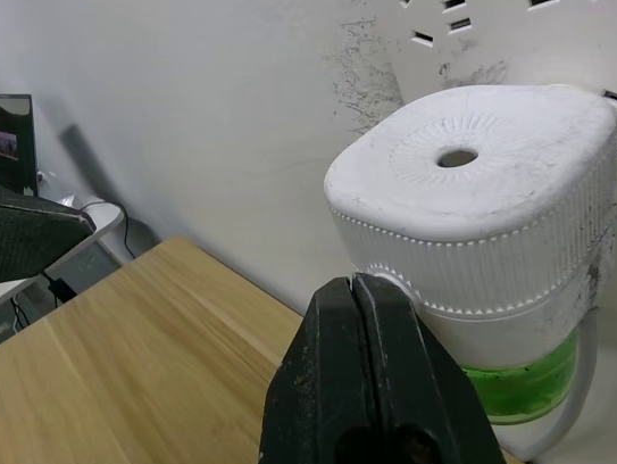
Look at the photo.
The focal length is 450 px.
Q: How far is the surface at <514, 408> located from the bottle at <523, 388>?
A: 0.7 centimetres.
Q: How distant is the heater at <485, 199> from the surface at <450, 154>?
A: 2.2 centimetres.
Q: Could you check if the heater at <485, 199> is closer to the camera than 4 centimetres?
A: No.
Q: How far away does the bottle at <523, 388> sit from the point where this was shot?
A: 9.5 centimetres.
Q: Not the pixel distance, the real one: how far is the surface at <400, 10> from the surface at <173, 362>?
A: 38.6 centimetres.
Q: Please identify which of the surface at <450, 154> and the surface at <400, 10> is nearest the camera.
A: The surface at <450, 154>.
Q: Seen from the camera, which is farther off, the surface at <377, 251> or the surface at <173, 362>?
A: The surface at <173, 362>.
